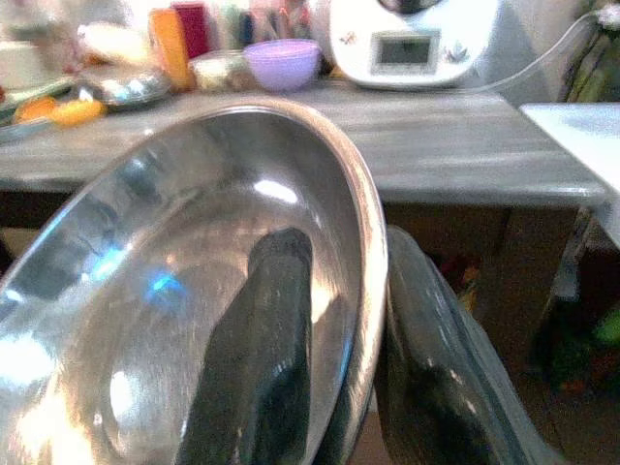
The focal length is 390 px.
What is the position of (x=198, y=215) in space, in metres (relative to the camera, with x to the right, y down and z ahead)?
(-0.049, -0.005, 0.171)

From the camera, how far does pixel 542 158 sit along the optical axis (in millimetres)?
418

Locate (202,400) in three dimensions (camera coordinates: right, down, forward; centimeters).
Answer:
(-1.6, 2.6, 5.8)

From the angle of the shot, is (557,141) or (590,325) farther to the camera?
(590,325)

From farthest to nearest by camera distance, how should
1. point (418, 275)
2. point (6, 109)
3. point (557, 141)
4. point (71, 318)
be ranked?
1. point (6, 109)
2. point (557, 141)
3. point (71, 318)
4. point (418, 275)

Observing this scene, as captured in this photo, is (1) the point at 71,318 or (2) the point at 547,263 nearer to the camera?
(1) the point at 71,318

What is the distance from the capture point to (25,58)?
2.596ft

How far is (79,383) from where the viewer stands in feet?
0.491

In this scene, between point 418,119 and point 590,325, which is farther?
point 590,325

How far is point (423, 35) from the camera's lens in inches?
26.84

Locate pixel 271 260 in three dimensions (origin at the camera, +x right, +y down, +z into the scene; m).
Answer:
(-0.008, 0.006, 0.076)

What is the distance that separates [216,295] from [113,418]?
0.180 feet

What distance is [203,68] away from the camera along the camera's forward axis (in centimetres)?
75.5

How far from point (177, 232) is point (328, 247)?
80 mm

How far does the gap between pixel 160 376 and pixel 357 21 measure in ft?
2.420

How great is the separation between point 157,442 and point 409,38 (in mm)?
725

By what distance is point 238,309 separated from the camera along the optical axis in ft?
0.221

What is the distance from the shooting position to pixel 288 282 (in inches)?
2.78

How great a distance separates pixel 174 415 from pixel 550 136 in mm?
527

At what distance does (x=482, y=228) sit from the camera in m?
0.360

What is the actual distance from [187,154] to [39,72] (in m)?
0.864

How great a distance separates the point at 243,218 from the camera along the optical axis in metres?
0.161

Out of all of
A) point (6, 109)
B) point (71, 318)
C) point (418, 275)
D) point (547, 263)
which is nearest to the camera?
point (418, 275)
